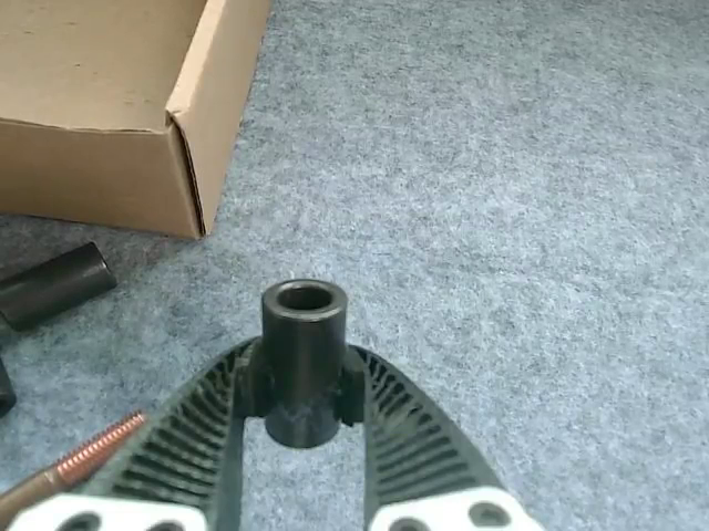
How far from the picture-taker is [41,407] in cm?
15.9

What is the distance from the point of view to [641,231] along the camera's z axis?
0.23m

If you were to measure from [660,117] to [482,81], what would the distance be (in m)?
0.10

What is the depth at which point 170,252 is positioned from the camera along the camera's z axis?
19.1 centimetres

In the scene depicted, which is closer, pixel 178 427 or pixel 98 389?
pixel 178 427

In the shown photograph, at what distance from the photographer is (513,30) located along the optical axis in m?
0.29

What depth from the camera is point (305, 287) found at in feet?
0.37

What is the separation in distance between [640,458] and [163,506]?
0.552 ft

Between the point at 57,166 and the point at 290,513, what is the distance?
0.418ft

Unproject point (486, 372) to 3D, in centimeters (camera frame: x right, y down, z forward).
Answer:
(5.1, 4.2, 18.5)

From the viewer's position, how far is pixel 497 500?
0.08 m

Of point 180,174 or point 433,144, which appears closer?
point 180,174

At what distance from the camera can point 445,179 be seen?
0.23 m

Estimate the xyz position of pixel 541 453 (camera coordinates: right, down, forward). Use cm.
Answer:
(6.7, 6.6, 17.3)

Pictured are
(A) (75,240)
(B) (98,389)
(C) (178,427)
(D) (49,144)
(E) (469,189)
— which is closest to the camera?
(C) (178,427)

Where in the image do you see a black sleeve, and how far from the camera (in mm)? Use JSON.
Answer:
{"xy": [302, 321], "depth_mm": 100}

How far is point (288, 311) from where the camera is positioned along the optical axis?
0.333 ft

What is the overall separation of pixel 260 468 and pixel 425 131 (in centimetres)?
16.6
